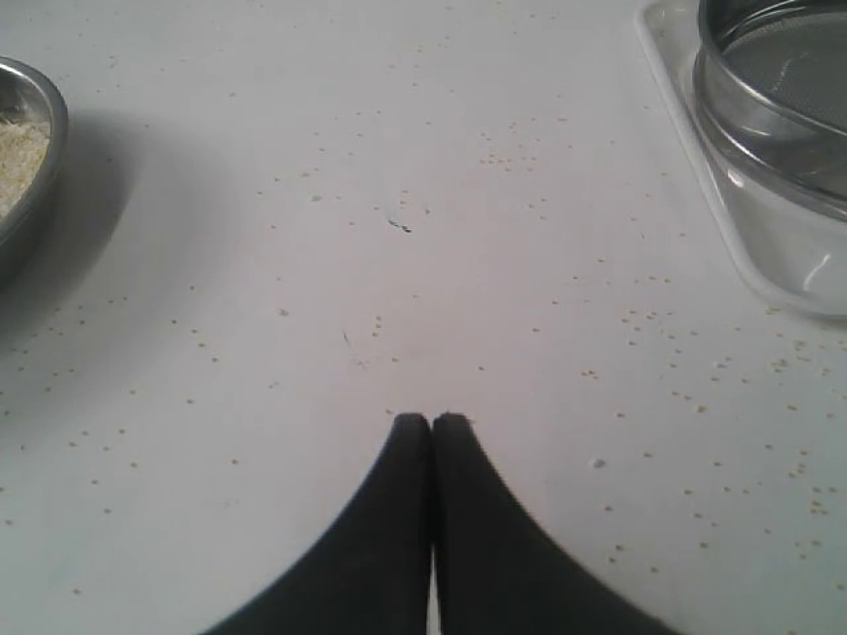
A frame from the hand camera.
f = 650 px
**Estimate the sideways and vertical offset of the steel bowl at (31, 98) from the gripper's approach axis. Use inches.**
The gripper should go 8.6 inches to the left and 1.7 inches up.

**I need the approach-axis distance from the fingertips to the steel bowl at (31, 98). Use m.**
Something like 0.277 metres.

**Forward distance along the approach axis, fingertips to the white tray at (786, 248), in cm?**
Something like 18.5 centimetres.

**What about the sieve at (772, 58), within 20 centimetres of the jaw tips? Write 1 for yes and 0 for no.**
0

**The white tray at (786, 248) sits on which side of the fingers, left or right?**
It's right for the white tray at (786, 248).

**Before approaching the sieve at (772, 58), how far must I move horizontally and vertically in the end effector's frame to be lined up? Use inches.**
The sideways and vertical offset from the gripper's axis to the sieve at (772, 58) is 8.0 inches to the right and 2.5 inches up.

